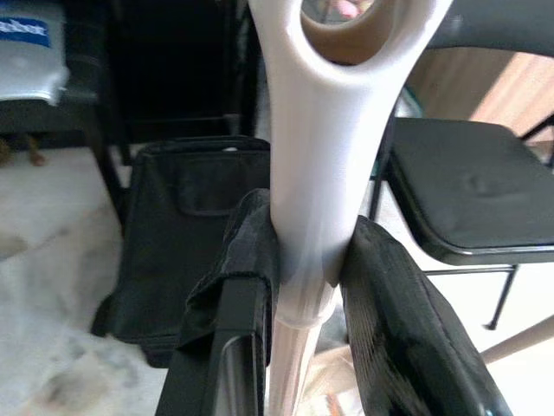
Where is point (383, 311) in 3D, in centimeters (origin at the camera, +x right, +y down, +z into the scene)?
(1.9, 1.9, 6.4)

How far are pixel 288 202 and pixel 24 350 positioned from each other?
923mm

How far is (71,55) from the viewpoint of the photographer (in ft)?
1.934

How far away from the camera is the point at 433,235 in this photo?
588 millimetres

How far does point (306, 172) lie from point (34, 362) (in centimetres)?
91.6

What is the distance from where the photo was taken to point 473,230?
1.955ft

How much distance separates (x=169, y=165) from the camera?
2.646 feet

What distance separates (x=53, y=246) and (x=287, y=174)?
0.997 meters

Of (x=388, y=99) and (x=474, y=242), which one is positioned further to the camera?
(x=474, y=242)

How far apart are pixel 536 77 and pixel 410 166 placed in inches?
30.25

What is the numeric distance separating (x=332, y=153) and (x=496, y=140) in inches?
35.40

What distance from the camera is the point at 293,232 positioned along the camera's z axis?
8.3 centimetres

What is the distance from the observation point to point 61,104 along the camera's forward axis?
55.0 cm

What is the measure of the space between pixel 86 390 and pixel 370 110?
876mm

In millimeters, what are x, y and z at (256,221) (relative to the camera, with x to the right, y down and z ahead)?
(-6, 4, 87)

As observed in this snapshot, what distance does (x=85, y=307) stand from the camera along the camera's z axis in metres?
0.820

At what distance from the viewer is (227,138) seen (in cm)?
87.8

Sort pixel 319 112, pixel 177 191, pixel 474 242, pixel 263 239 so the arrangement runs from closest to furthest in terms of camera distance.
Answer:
pixel 319 112
pixel 263 239
pixel 474 242
pixel 177 191

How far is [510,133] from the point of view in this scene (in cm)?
84.0

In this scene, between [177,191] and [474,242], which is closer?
[474,242]

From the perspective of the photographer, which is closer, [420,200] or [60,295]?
[420,200]

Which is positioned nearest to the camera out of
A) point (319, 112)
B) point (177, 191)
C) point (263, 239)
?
point (319, 112)

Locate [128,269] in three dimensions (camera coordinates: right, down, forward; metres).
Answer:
(-0.273, 0.114, 0.633)
